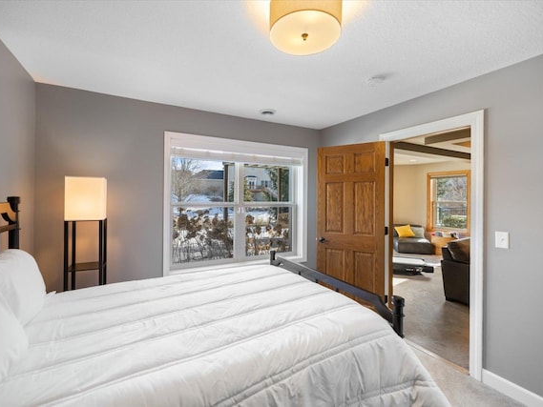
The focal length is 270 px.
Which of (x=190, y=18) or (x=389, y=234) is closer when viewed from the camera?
(x=190, y=18)

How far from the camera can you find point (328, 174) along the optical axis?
3446mm

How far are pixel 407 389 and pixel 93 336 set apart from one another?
1.51 metres

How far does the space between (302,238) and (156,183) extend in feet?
7.01

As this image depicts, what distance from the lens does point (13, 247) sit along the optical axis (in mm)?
1794

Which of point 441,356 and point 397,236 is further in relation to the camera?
point 397,236

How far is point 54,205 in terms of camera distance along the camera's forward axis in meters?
2.42

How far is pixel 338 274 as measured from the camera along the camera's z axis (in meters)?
3.34

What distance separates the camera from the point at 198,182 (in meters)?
3.32

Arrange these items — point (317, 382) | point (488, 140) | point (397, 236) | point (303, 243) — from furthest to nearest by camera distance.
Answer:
point (397, 236) → point (303, 243) → point (488, 140) → point (317, 382)

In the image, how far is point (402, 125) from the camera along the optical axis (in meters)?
2.89

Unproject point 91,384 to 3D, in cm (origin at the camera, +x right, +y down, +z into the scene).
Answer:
(-62, 62, 90)

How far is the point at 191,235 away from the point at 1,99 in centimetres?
207

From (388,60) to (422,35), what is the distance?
314mm

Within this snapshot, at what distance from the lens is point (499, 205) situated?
84.8 inches

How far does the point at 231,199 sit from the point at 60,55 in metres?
2.18

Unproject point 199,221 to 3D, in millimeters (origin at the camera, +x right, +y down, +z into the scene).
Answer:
(-906, 227, 3339)

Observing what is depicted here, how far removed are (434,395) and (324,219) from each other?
7.50 feet

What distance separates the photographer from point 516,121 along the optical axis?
2.07 meters

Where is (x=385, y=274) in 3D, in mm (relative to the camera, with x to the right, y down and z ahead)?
(1268, 792, 3058)

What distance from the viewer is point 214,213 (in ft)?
11.3

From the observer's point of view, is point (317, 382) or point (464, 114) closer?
point (317, 382)

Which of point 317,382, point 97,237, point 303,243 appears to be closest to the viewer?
point 317,382
